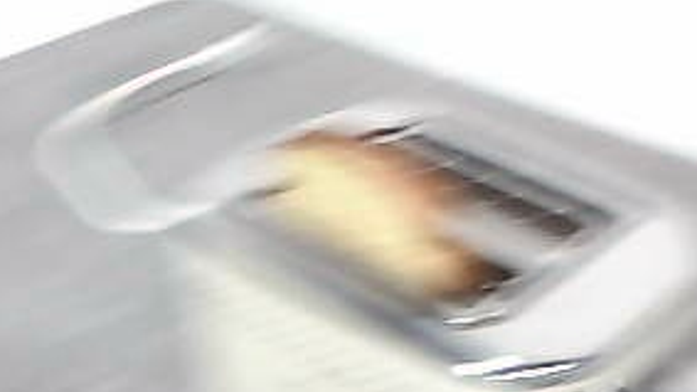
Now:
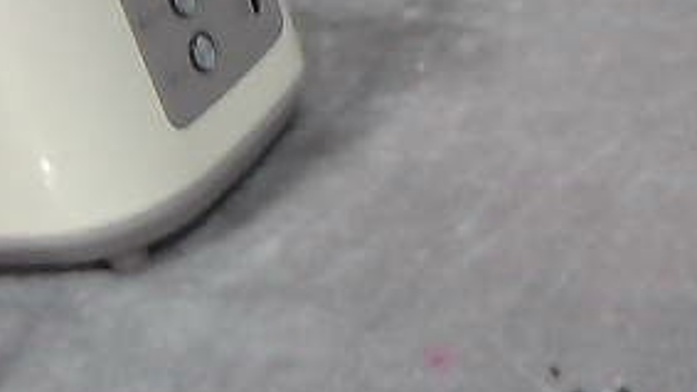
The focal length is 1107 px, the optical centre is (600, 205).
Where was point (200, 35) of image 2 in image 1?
out of view
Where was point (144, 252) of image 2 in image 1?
out of view
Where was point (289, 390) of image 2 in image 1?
out of view
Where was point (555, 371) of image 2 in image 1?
out of view
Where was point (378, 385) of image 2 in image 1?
out of view
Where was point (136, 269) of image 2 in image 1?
out of view
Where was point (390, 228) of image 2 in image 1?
out of view
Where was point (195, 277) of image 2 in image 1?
out of view
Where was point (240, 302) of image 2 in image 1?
out of view
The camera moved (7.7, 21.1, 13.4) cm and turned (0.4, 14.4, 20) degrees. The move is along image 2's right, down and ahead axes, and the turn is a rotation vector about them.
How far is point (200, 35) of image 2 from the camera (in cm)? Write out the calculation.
In image 1: out of view, so can't triangulate
Depth ~ 38.3 cm
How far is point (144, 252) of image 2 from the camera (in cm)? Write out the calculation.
In image 1: out of view, so can't triangulate
Depth ~ 38.8 cm
